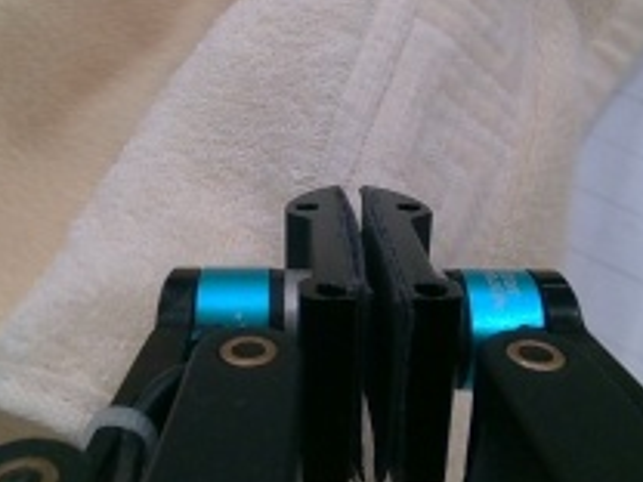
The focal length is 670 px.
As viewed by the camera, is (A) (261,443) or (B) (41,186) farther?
(B) (41,186)

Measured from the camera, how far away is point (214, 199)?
0.139 metres

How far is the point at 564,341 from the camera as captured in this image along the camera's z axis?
0.250ft

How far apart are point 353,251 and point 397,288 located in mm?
12

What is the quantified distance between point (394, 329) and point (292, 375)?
1.8 cm

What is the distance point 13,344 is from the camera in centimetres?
11.9

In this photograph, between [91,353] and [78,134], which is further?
[78,134]

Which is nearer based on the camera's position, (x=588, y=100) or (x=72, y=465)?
(x=72, y=465)

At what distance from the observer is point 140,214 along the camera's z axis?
0.446ft

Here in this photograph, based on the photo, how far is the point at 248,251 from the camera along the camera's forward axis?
0.137m

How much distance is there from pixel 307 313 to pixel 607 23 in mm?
174

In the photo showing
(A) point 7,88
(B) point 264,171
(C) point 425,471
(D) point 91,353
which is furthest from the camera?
(A) point 7,88

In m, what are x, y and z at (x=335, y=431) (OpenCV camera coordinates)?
(0.002, 0.023, 0.084)

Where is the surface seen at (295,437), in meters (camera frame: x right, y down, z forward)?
(-0.002, 0.018, 0.061)

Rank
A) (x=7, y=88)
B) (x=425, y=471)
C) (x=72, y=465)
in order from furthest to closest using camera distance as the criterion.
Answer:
1. (x=7, y=88)
2. (x=425, y=471)
3. (x=72, y=465)

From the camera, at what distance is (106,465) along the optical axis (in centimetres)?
6.1

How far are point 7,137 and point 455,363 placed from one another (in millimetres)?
132

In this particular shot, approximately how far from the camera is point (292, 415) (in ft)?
0.208

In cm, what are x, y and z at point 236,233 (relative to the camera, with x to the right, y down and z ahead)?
(-1.8, -0.2, 13.7)

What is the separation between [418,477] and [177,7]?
0.151 m

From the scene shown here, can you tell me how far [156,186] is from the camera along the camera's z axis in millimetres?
139

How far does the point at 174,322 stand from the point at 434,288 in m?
0.032

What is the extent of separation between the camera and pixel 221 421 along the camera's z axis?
62 millimetres
